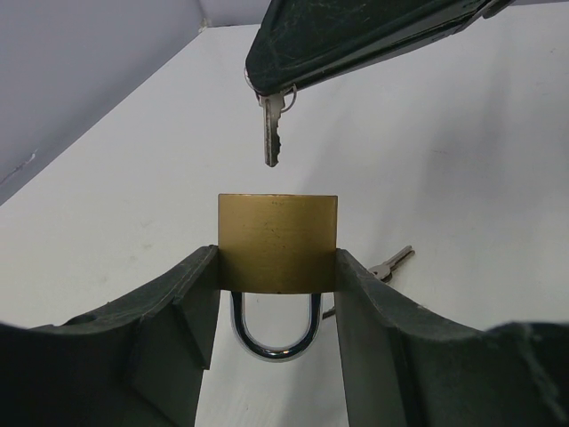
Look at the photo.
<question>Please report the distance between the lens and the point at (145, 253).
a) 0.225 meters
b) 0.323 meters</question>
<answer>b</answer>
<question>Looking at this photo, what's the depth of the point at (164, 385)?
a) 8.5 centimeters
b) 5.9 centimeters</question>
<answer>a</answer>
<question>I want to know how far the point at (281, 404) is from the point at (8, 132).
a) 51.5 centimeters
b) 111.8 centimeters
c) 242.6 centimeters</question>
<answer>a</answer>
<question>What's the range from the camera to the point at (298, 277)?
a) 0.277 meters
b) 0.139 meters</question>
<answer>b</answer>
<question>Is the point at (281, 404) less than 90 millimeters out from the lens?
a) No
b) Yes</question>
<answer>a</answer>
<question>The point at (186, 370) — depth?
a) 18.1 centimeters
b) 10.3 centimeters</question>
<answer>b</answer>
